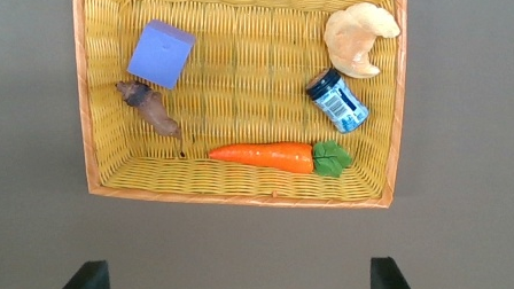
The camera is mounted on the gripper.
- Should the end effector go left or right so it's aligned with the carrot at x=287, y=156?
a: right b: left
- a: right
- Would the tool's pointing direction hit within 40 mm of the blue-labelled can at x=328, y=90?
a: Yes b: No
- b: No
- How far must I push the gripper forward so the fingertips line up with the carrot at x=287, y=156?
a: 945 mm b: 425 mm c: 634 mm
- b: 425 mm
- How far in front of the tool tip does the blue-labelled can at x=328, y=90 sit along the tool axis, ignoring sideways offset?
a: 403 mm b: 806 mm
- a: 403 mm
